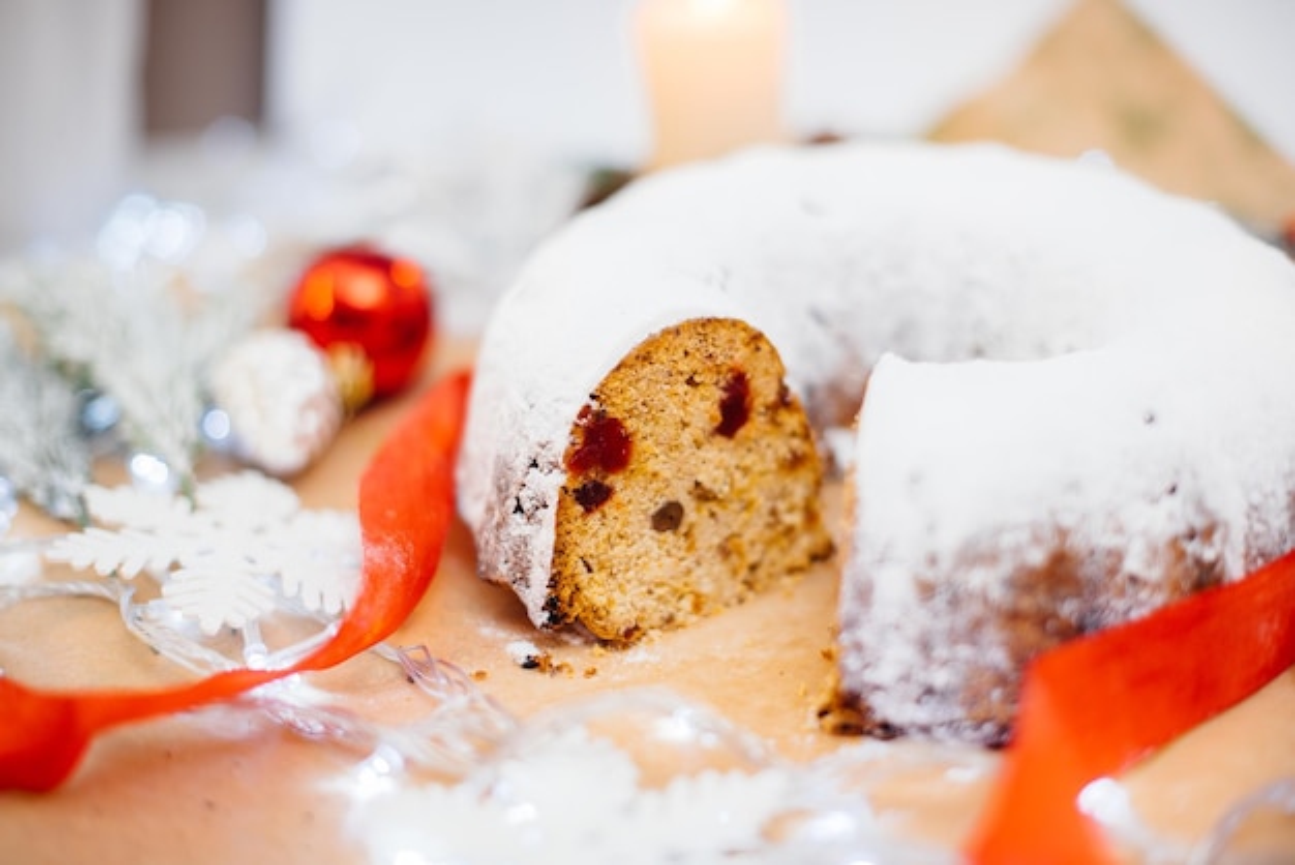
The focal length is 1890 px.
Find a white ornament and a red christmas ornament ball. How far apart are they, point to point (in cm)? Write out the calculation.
White ornament: pixel (224, 551), depth: about 57.8 cm
Red christmas ornament ball: pixel (367, 313), depth: about 69.5 cm
Offset in the image plane: about 8.4 cm
Depth offset = 69.5 - 57.8 = 11.7 cm
Total distance = sqrt(offset in the image plane^2 + depth offset^2) = sqrt(8.4^2 + 11.7^2) = 14.4 cm
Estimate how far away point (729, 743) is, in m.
0.504
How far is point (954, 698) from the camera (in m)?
0.509
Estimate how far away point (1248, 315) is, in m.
0.546
